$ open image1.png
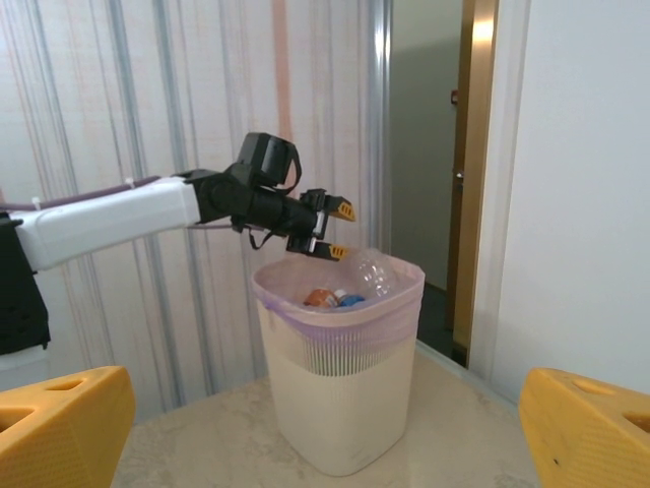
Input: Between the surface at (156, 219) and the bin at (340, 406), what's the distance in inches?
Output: 14.4 inches
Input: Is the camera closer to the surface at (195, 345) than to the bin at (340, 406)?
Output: no
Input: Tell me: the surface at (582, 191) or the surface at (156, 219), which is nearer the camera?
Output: the surface at (156, 219)
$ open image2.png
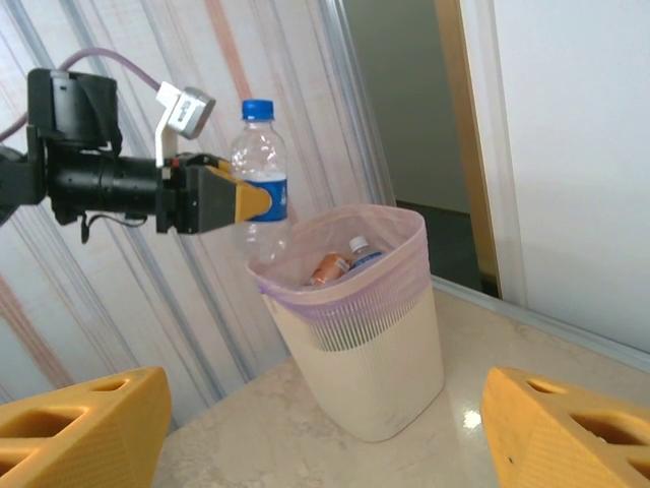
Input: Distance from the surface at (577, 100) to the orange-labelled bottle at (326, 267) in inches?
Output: 18.5 inches
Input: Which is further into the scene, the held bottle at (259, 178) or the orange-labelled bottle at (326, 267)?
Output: the orange-labelled bottle
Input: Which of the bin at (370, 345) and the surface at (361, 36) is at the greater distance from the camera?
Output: the surface at (361, 36)
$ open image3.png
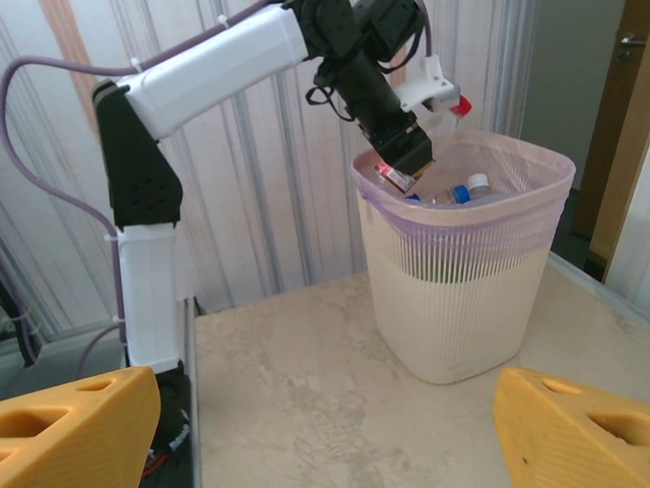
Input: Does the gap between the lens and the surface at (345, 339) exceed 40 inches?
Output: no
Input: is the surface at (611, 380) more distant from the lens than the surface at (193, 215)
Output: no
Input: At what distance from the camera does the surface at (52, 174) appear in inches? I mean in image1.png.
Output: 26.0 inches
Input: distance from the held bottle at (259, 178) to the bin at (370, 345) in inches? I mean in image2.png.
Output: 11.4 inches
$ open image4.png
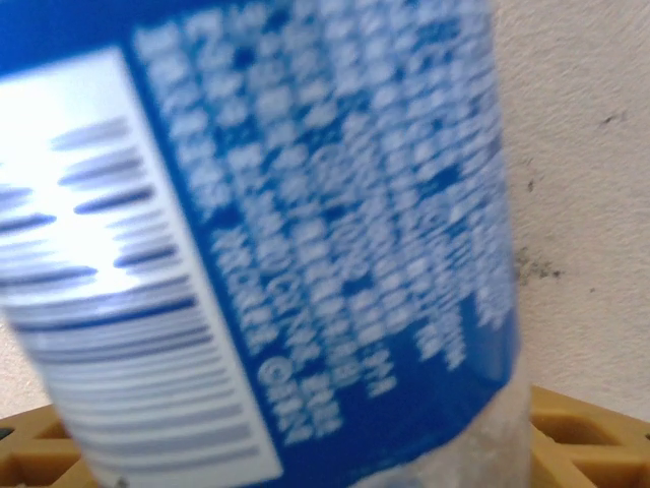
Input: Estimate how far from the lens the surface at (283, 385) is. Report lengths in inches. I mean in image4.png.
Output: 1.7 inches
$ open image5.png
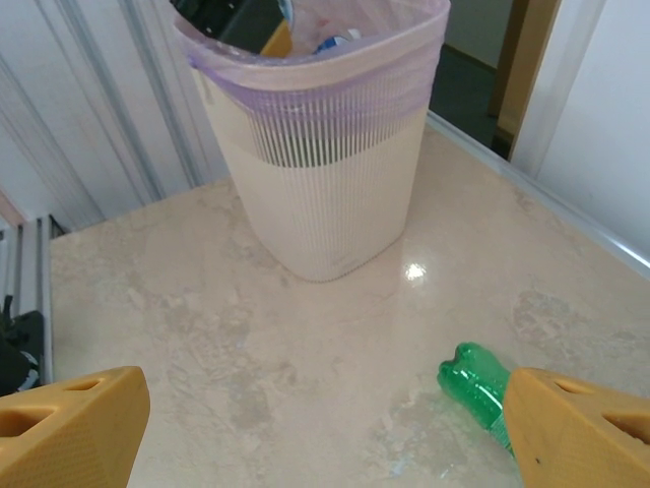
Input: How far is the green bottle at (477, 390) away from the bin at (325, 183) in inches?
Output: 9.6 inches
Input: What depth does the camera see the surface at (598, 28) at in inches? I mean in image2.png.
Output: 21.0 inches
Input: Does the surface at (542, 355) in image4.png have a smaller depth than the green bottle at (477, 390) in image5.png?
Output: yes
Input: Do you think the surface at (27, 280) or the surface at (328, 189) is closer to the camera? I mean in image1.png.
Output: the surface at (27, 280)
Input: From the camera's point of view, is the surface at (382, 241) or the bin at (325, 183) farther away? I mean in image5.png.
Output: the surface at (382, 241)
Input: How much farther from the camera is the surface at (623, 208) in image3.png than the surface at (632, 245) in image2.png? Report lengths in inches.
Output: 4.2 inches
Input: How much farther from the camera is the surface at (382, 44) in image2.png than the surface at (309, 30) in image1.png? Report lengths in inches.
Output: 77.2 inches
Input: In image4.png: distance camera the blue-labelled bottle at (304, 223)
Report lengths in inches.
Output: 1.6 inches
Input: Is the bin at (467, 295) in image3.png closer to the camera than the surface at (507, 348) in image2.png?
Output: yes
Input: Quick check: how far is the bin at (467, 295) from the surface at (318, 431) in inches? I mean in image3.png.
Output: 10.8 inches
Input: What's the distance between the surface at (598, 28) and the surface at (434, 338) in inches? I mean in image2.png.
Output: 19.4 inches
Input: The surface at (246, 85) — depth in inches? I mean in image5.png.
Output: 12.9 inches
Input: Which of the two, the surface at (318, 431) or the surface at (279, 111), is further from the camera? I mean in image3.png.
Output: the surface at (279, 111)
